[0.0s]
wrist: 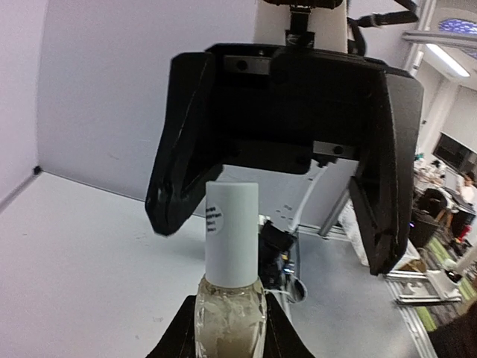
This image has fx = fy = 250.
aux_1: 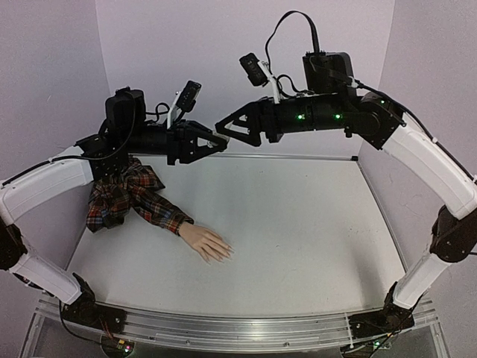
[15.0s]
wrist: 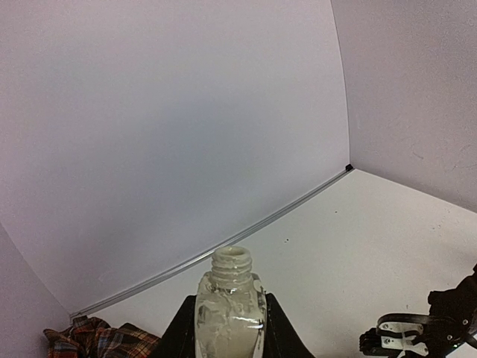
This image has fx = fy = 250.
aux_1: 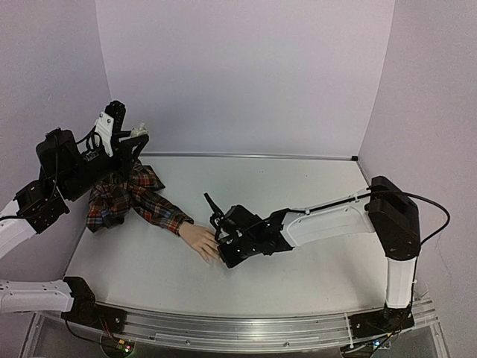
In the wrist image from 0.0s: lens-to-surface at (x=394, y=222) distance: 67 millimeters
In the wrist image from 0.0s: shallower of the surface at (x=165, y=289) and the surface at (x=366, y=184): the surface at (x=366, y=184)
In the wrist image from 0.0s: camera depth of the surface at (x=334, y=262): 749 millimeters
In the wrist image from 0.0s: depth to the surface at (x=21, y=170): 621 millimeters
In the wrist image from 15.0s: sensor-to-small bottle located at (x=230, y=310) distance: 74 millimeters
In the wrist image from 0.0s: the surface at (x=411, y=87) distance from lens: 83 millimeters
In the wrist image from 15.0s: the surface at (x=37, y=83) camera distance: 408 millimeters
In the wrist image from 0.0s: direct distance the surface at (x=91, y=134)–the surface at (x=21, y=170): 283 millimeters
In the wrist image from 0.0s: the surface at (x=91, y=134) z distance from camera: 683 millimeters
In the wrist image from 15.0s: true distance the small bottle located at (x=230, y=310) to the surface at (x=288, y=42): 765 millimeters
